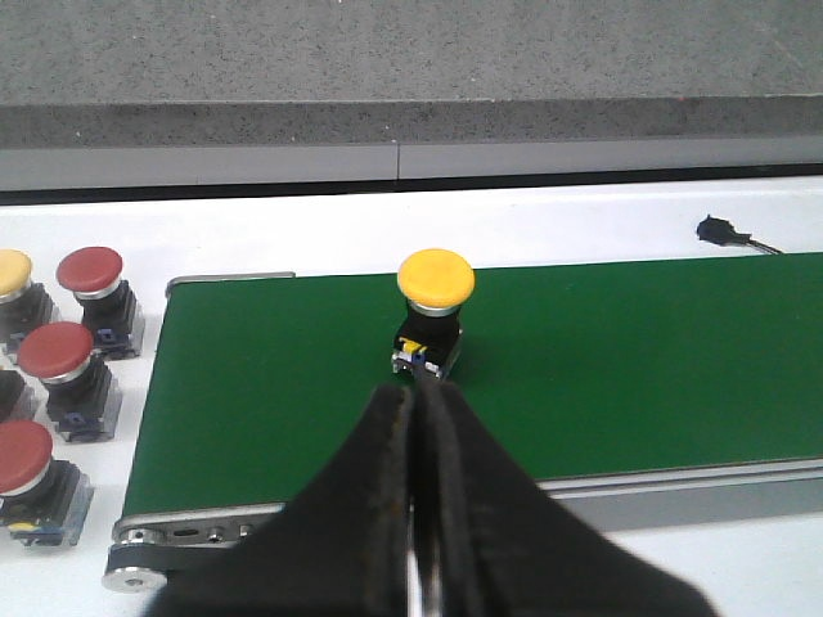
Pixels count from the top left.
To bring the yellow button at [435, 277] to the small black plug at [713, 230], should the robot move it toward the left or the right side of the image? Right
Along the camera's depth axis, is the yellow button at [435, 277] farther or closer than the small black plug at [713, 230]? Closer
The spot occupied by the red button at [90, 269] is where the small black plug at [713, 230] needs to end up; what move in the camera's left/right, up/down and forward/back directions gets it there? Left by 457 mm, down by 36 mm, back by 155 mm
In the robot's view, is the yellow button at [435, 277] wider than 20 mm? Yes
